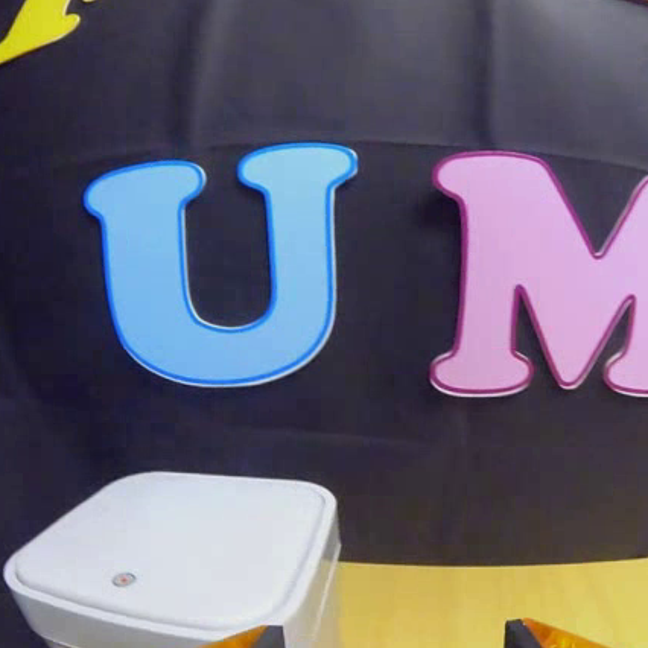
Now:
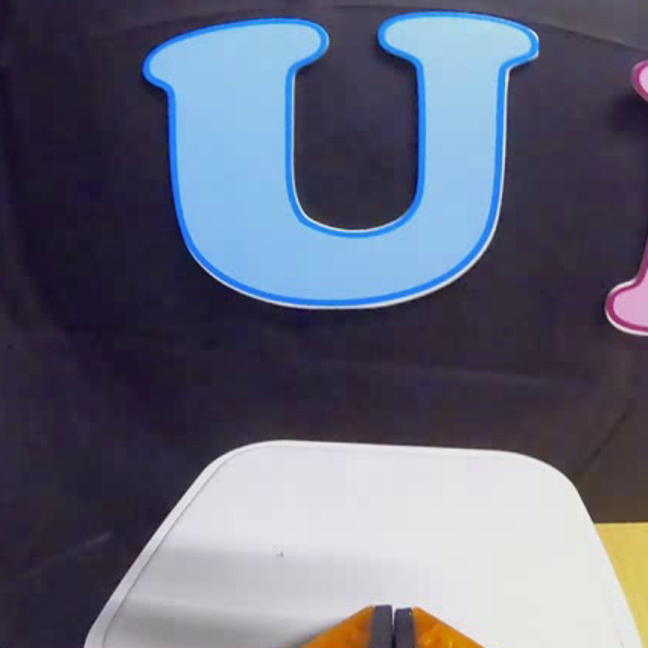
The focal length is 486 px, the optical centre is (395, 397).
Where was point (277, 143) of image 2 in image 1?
[176, 263]
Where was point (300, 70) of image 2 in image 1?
[187, 204]
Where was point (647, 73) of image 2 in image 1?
[446, 170]
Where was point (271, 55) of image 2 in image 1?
[168, 193]
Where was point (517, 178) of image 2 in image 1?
[348, 278]
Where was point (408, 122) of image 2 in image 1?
[263, 240]
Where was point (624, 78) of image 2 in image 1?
[429, 177]
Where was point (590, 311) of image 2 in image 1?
[421, 379]
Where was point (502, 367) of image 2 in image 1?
[356, 428]
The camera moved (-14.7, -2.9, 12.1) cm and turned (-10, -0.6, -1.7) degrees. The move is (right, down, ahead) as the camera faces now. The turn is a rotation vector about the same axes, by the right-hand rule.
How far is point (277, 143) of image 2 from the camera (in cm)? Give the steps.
Same point in image 1: (176, 263)
Lens distortion: too large to triangulate
Estimated depth ≈ 35.7 cm
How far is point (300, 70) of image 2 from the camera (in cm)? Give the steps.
Same point in image 1: (187, 204)
Lens distortion: too large to triangulate
Estimated depth ≈ 32.2 cm
